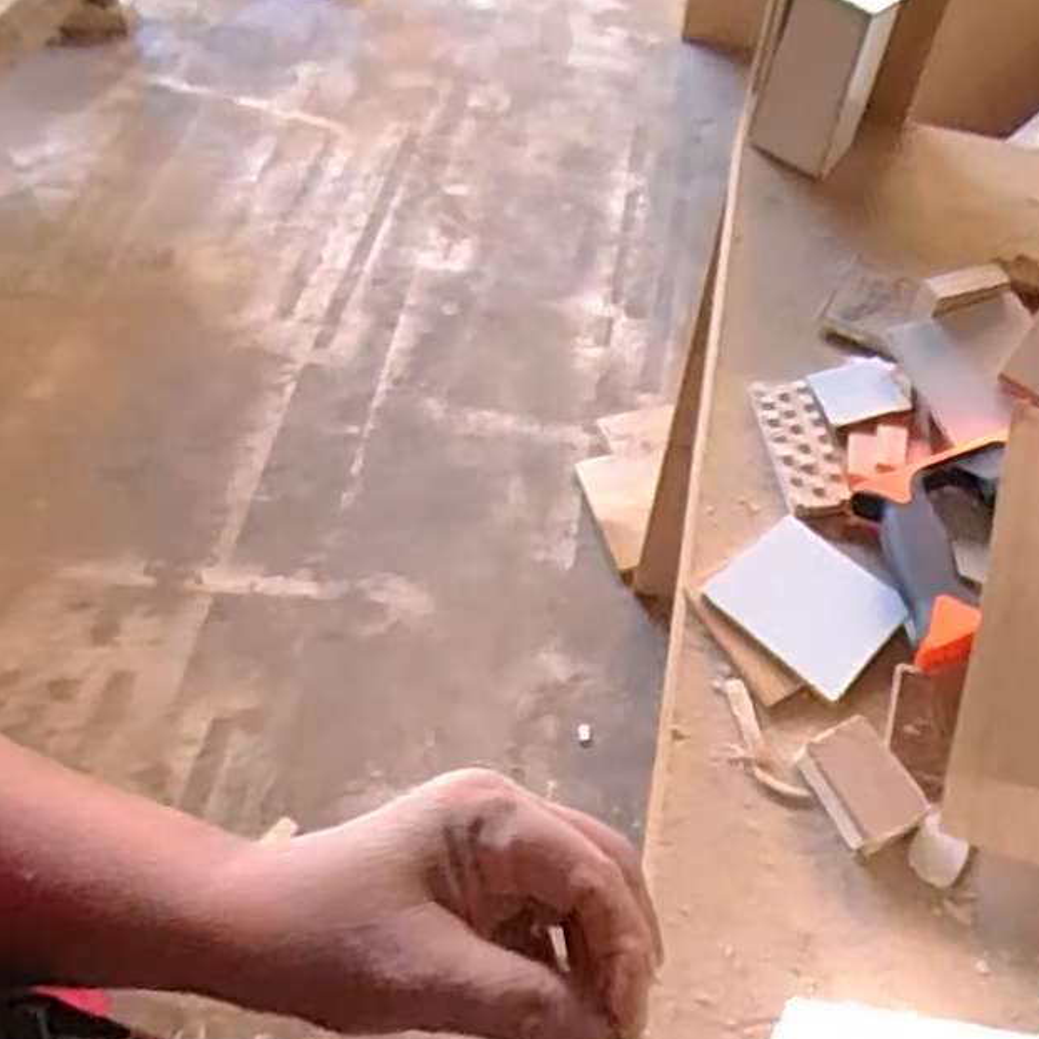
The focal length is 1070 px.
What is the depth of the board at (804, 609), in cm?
58.6
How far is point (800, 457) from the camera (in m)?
0.65
